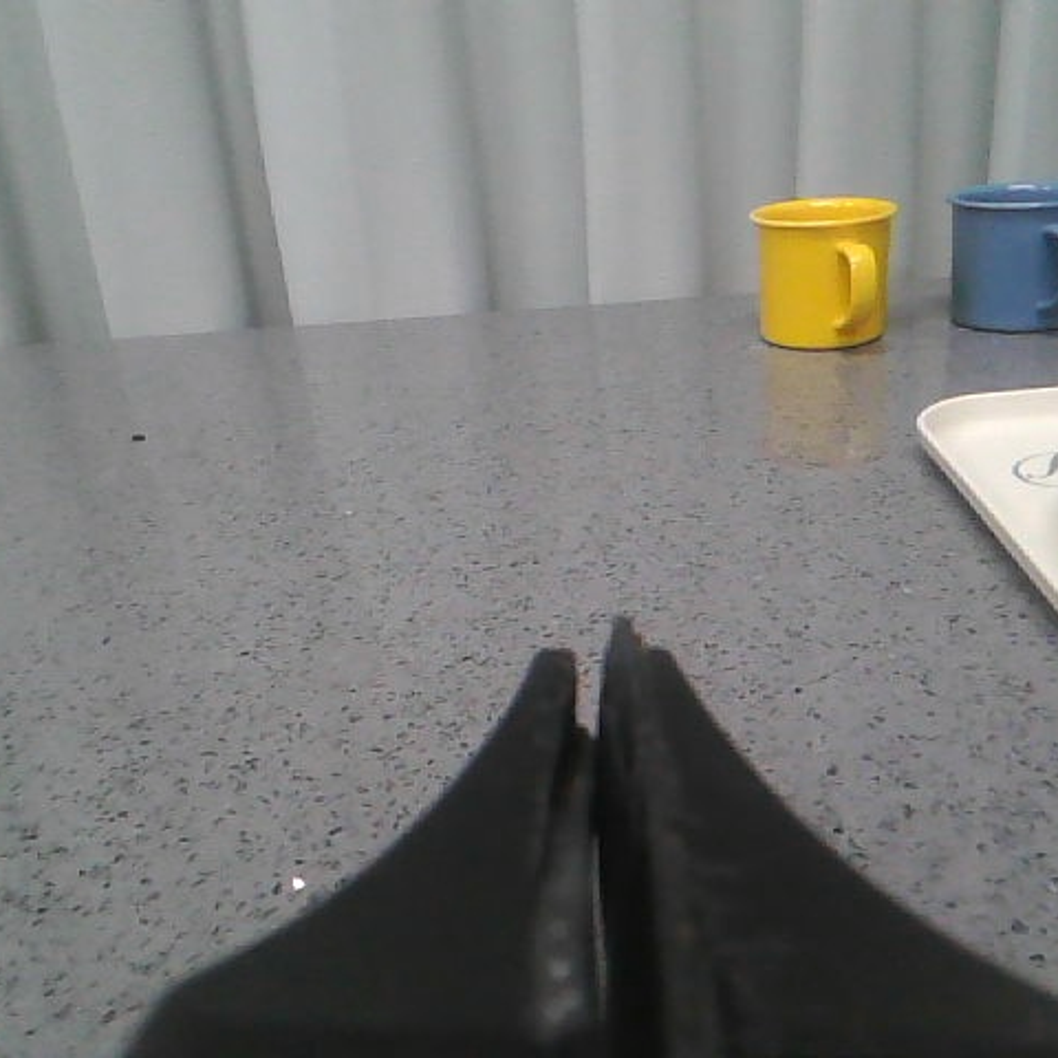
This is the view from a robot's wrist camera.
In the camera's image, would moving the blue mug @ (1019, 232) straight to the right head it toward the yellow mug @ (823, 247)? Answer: no
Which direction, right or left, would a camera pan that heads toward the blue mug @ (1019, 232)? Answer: right
